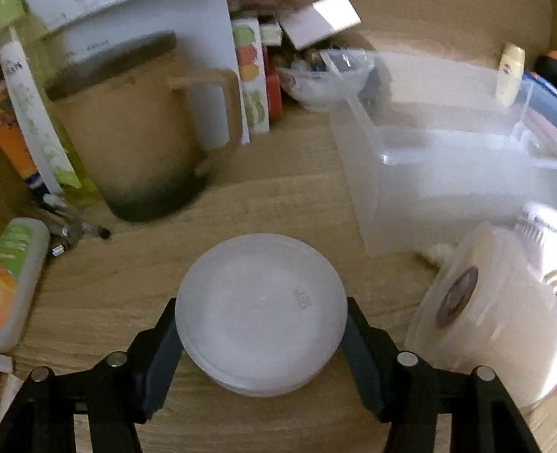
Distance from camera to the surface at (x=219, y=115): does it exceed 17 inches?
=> No.
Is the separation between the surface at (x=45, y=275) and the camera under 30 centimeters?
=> Yes.
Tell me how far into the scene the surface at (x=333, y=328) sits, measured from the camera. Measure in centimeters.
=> 9.5 centimeters.
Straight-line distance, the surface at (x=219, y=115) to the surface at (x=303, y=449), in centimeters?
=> 23.5 centimeters.
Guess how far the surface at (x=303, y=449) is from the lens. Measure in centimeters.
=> 9.3 centimeters.
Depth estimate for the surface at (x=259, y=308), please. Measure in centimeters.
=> 9.8 centimeters.
